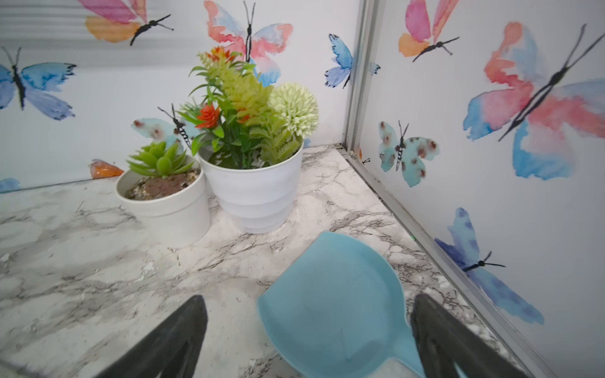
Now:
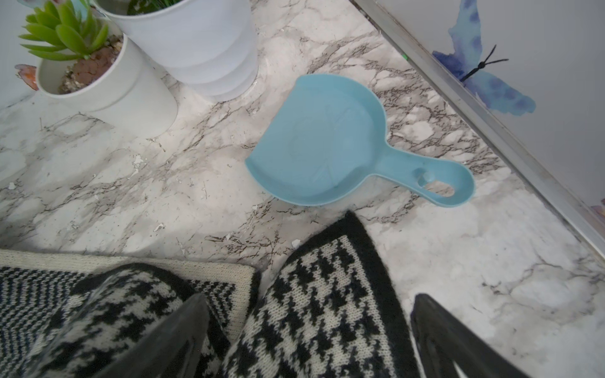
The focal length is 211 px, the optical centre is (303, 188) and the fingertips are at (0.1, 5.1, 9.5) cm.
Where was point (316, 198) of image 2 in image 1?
[325, 369]
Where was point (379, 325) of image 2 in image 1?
out of view
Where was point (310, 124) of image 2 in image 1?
[328, 278]
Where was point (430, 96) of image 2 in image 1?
[441, 281]
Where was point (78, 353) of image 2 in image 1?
out of view
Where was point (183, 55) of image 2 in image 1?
[238, 197]
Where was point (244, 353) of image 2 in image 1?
out of view
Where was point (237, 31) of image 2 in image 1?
[286, 190]
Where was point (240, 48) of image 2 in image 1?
[282, 202]
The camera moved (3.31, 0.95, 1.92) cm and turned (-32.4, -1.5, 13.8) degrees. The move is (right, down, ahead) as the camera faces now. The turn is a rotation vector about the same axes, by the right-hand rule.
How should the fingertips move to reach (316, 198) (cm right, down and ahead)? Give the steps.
In image 1: (325, 369)
Lens distortion: small
Corrected for the turn = (325, 369) rotated by (32.4, 1.5, -13.8) degrees = (346, 212)
Shift in x = 346 − 316 = 30 px
Pixels from centre = 346 − 303 = 43 px
Depth = (focal length × move right − pixels from centre × move ahead) ÷ shift = (211 × 3.31 − 43 × 1.92) ÷ 30 = (698.41 − 82.56) ÷ 30 = 615.85 ÷ 30 = 20.5 cm
Right of the camera = (x − centre x) × depth ÷ focal length = (316 − 303) × 20.5 ÷ 211 = 1.3 cm
Down from the camera = (y − centre y) × depth ÷ focal length = (198 − 188) × 20.5 ÷ 211 = 1.0 cm
Offset = (right, down, depth) − fingertips = (1.3, 1.0, 20.5) − (0.1, 5.1, 9.5) = (1.2, -4.1, 11.0) cm
Between the fingers? no
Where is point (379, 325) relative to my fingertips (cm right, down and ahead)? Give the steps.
In image 1: out of view, so can't triangulate
Depth ≈ 17.9 cm
Right of the camera ≈ 6.4 cm
Down from the camera ≈ 10.9 cm
Offset = (right, down, depth) − fingertips = (6.4, 10.9, 17.9) − (0.1, 5.1, 9.5) = (6.3, 5.8, 8.4) cm
Between the fingers? no
